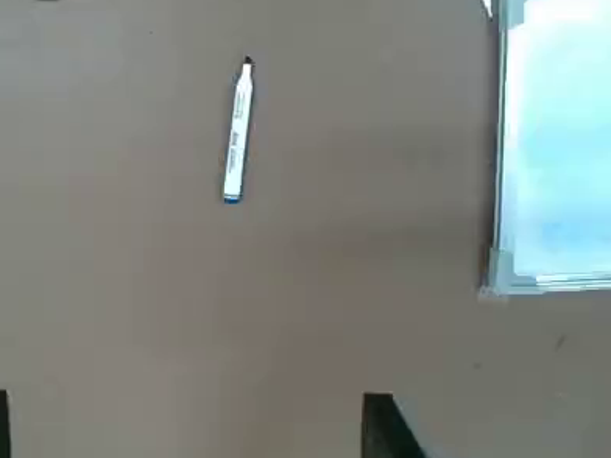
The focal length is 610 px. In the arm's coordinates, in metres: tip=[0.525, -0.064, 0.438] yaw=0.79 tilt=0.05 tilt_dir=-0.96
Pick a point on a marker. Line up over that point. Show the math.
Marker: pixel (243, 88)
Where the gripper would land: (223, 181)
Gap right in the image ≈ 0.020 m
Gap up in the image ≈ 0.088 m
Image right, in the arm's axes = (cos(yaw), sin(yaw)) = (cos(0.79), sin(0.79)) = (0.704, 0.710)
Image up, in the arm's axes = (-sin(yaw), cos(yaw)) = (-0.710, 0.704)
Move = gap right × image right + gap up × image up = 0.020 × (0.704, 0.710) + 0.088 × (-0.710, 0.704) = (-0.048, 0.076) m
Goal = tip + move = (0.525, -0.064) + (-0.048, 0.076) = (0.477, 0.012) m
Distance to move = √((-0.048)² + 0.076²) = 0.090 m
Lined up to begin with (within 0.02 m)? 0.090 ≥ 0.02, so no
